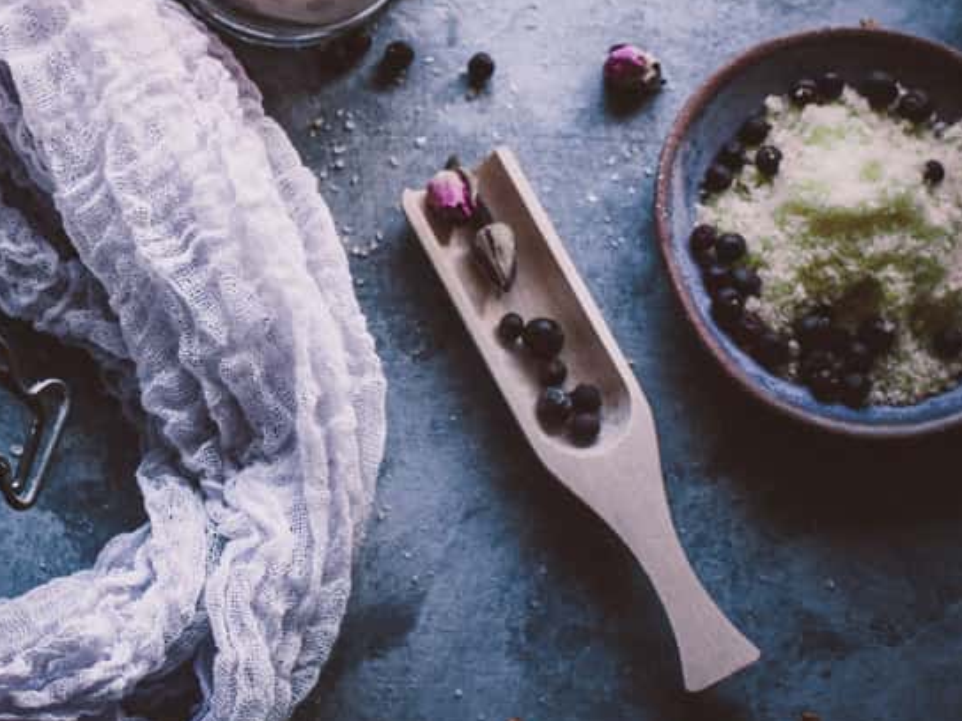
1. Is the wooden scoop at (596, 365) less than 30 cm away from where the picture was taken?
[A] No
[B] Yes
[A] No
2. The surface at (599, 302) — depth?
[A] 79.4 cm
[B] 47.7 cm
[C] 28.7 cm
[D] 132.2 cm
[B] 47.7 cm
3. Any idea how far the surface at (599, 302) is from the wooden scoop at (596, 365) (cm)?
1.9 cm.
